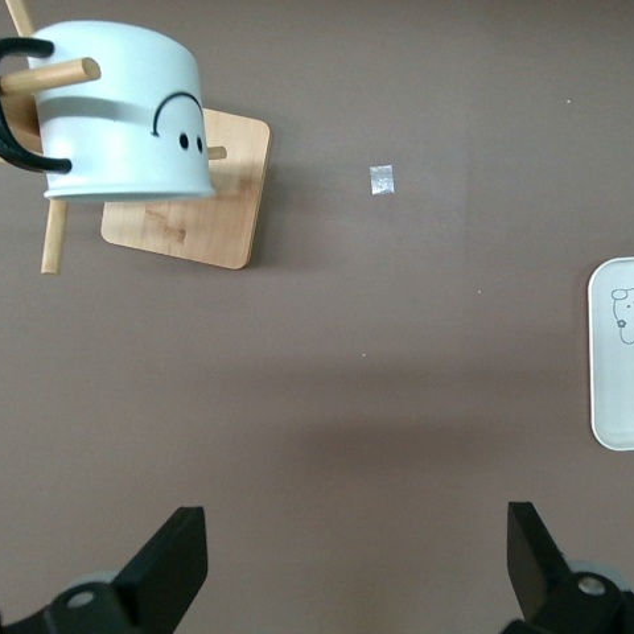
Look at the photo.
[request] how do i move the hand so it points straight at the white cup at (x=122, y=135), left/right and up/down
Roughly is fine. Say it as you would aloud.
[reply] Thirteen centimetres left, fifteen centimetres up.
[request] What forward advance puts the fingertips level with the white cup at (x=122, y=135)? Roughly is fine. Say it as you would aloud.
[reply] Twelve centimetres.
